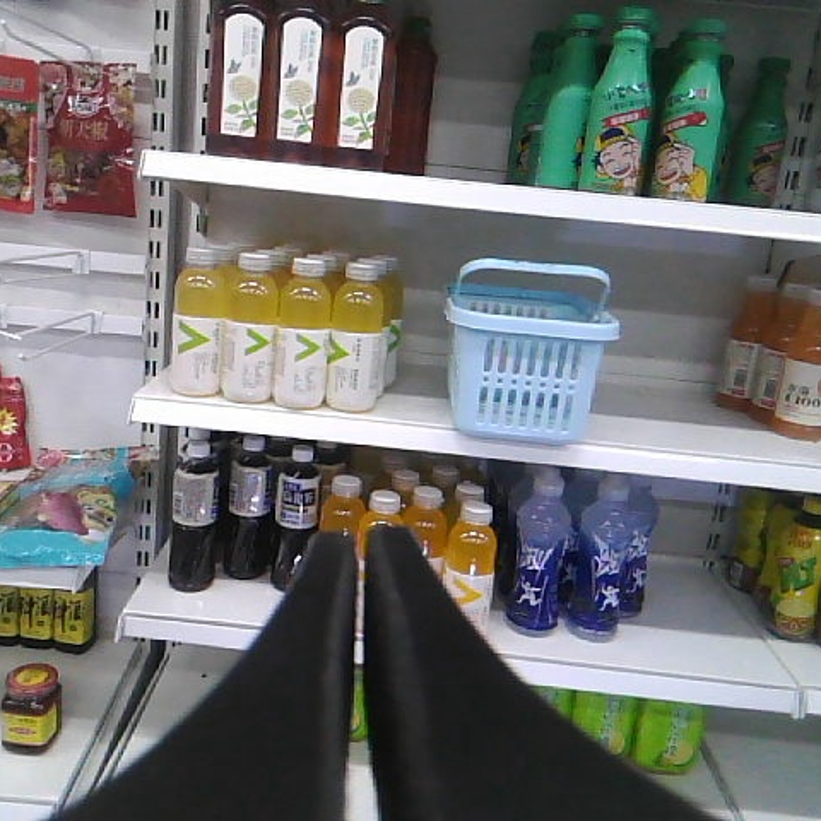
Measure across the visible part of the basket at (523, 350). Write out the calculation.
Real size ~ 16.9 cm
Edge pixels: (452, 345), (602, 357)
Apparent size = sqrt((602 - 452)**2 + (357 - 345)**2) = 150 px
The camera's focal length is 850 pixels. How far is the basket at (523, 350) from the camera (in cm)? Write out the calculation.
Depth = focal length * real size / apparent size = 850 * 16.9 / 150 = 95.8 cm
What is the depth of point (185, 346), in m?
1.023
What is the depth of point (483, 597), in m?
1.080
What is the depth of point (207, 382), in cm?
103.7
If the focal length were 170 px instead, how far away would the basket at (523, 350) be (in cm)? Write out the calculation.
Depth = focal length * real size / apparent size = 170 * 16.9 / 150 = 19.2 cm
